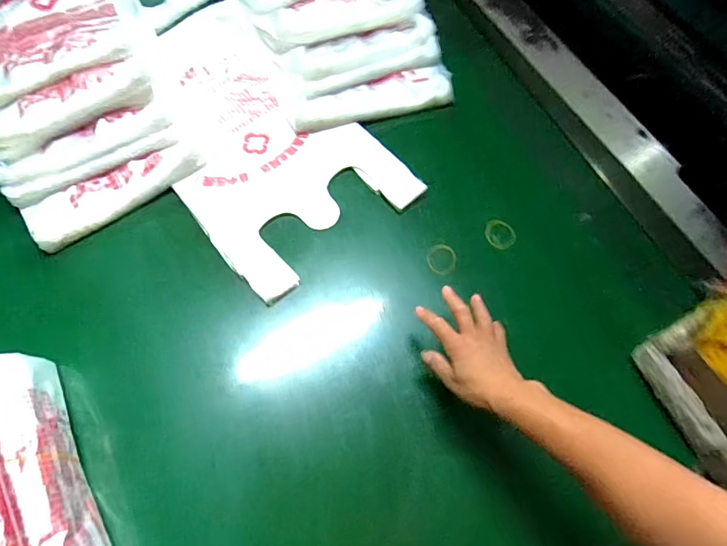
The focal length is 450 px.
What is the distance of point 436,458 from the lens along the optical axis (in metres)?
0.543

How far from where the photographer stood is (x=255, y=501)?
52.1cm

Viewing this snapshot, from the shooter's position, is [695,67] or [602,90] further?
[602,90]

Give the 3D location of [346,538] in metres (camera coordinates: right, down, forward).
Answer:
(-0.020, 0.301, 0.510)

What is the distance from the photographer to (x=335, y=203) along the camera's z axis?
2.192 ft

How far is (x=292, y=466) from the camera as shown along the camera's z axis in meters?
0.535

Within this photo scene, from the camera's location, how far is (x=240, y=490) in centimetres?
52.3

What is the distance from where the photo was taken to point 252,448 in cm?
54.1

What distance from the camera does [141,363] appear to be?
565mm

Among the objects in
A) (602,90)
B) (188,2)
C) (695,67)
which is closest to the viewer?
(695,67)

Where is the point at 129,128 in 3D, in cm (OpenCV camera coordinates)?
(-35.1, -21.6, 66.0)

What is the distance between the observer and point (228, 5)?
0.771 meters

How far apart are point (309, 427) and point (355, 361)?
100mm

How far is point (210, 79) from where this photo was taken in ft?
2.421

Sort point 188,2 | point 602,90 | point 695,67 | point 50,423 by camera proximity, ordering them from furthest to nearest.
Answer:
1. point 188,2
2. point 602,90
3. point 695,67
4. point 50,423

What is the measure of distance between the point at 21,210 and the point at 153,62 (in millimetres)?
302

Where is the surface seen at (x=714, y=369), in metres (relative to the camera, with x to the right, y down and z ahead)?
(0.397, 0.109, 0.527)

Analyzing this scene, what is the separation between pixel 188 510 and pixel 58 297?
0.333 meters

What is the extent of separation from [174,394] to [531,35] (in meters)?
0.757

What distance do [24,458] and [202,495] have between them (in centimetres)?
18.6

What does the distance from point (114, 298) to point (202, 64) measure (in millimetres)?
412

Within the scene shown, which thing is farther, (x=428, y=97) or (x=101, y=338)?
(x=428, y=97)

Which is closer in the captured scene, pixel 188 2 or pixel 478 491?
pixel 478 491
